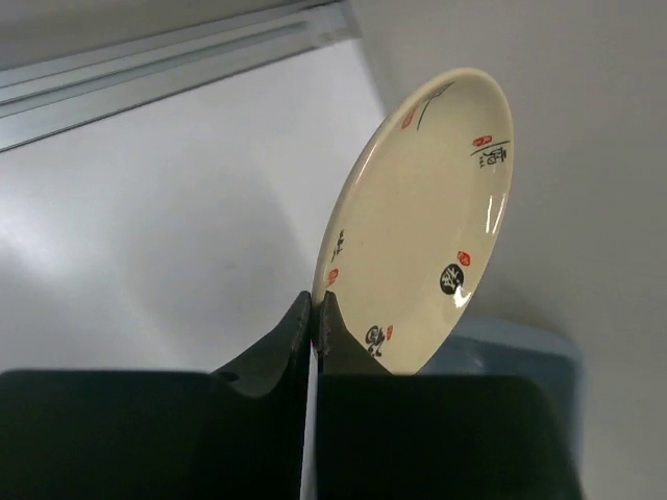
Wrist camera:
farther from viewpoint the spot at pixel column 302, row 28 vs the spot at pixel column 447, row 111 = The spot at pixel column 302, row 28.
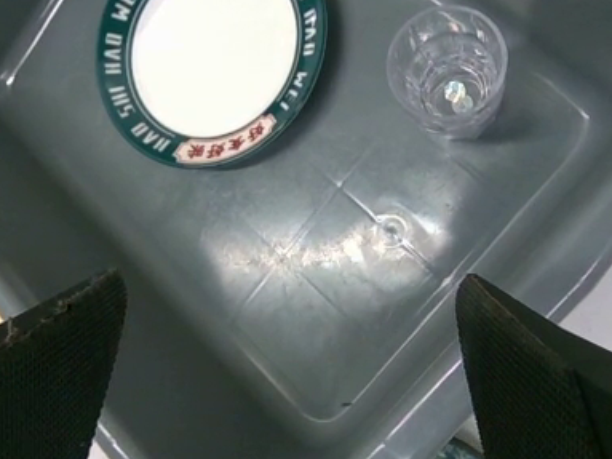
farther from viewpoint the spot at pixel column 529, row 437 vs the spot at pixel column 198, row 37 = The spot at pixel column 198, row 37.
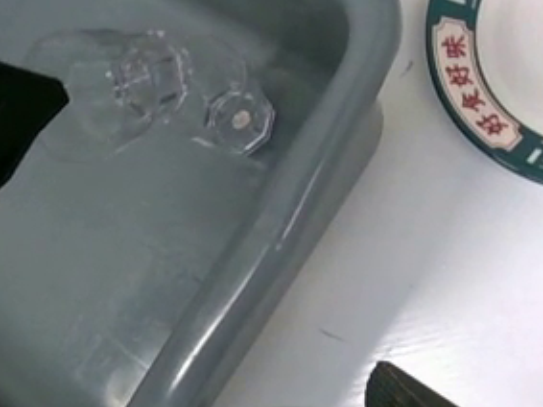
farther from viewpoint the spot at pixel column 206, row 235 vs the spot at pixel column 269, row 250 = The spot at pixel column 206, row 235.
